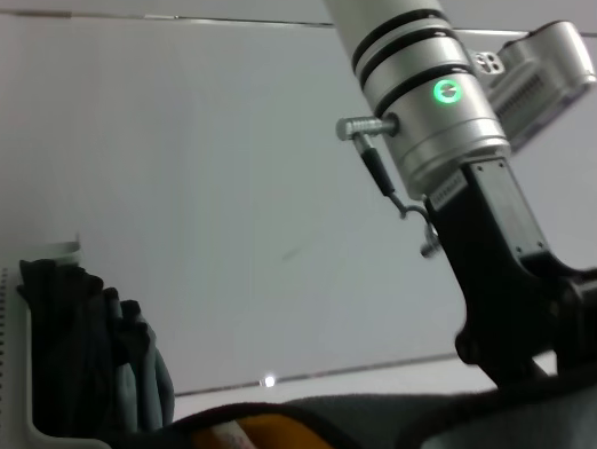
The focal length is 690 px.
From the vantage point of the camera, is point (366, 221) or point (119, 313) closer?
point (119, 313)

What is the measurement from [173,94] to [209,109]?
3.6 centimetres

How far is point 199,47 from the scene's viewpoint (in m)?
0.615

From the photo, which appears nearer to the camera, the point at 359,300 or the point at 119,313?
the point at 119,313

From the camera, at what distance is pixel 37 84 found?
58.5 centimetres

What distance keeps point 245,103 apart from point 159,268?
0.181 meters

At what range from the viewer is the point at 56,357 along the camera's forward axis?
0.393 metres

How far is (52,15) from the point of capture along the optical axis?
571 millimetres

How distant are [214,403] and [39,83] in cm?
36.7

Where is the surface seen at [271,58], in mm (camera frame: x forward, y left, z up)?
(640, 25, 151)

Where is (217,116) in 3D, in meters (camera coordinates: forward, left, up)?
(0.643, 0.074, 0.100)

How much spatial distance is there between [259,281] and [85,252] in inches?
6.96

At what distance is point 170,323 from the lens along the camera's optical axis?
0.705 metres

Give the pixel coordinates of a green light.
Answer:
[447, 92]

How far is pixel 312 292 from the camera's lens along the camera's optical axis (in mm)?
754

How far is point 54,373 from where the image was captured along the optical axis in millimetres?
385

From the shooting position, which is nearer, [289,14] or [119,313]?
[119,313]

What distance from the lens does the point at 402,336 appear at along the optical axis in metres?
0.827
